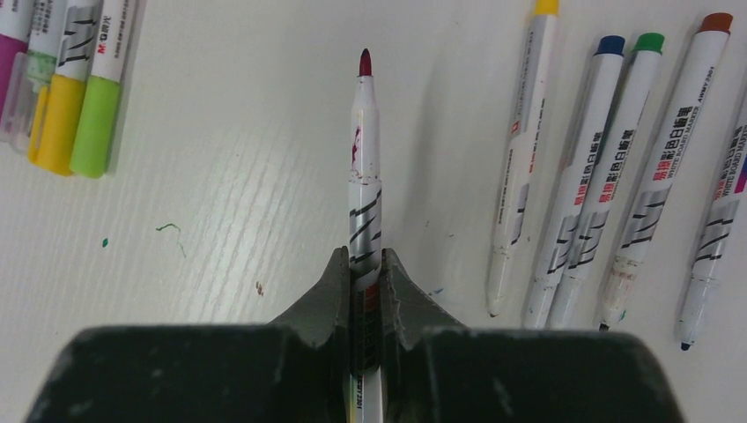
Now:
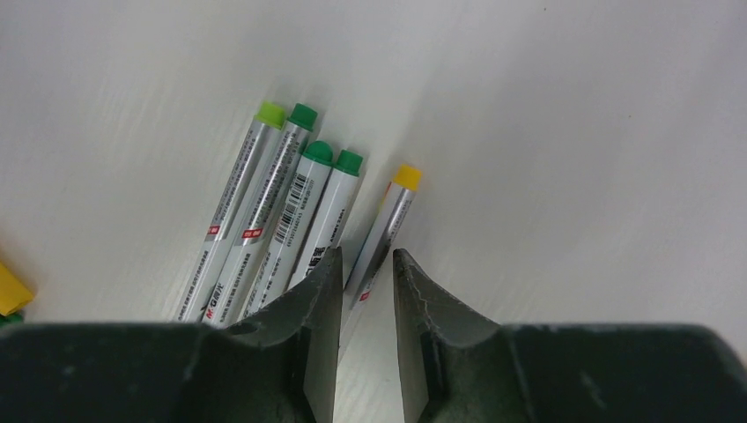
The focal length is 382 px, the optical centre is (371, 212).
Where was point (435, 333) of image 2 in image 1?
on the gripper
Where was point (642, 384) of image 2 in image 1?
on the gripper
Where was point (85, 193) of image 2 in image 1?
out of view
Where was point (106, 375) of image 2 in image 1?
on the gripper
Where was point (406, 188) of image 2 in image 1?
out of view
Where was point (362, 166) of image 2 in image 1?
out of view
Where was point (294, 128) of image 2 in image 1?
out of view
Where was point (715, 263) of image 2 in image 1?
out of view
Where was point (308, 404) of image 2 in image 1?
on the gripper
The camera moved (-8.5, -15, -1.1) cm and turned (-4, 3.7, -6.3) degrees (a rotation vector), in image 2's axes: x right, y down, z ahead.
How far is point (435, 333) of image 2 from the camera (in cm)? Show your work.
Same point in image 1: it moves with the camera, so can't triangulate
Depth by eye ~ 6.8 cm
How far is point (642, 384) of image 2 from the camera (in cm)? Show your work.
Same point in image 1: it moves with the camera, so can't triangulate
Depth by eye ~ 3.1 cm
